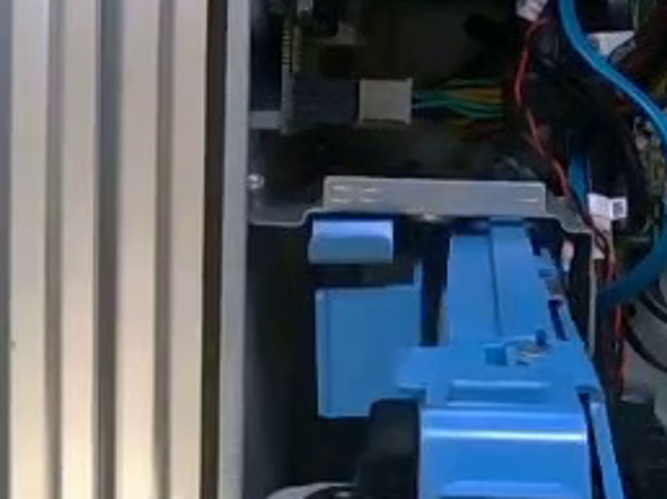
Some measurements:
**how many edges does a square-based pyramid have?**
8 edges

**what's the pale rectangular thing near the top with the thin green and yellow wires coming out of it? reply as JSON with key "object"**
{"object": "wire connector"}

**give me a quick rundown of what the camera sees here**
Looks like the inside of an electronics chassis, with blue plastic parts sitting below a thin metal bracket. A ribbed, light-colored metal panel runs down the left side. Connectors and a tangle of cables fill the top and right.

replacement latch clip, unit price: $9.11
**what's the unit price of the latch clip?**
$9.11

**If I'm looking through this camera, how far away is the spot at pixel column 63, row 148? Reply in plain English.**
The estimated depth of the spot at pixel column 63, row 148 from the camera is 0.372 m.

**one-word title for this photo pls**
Hardware

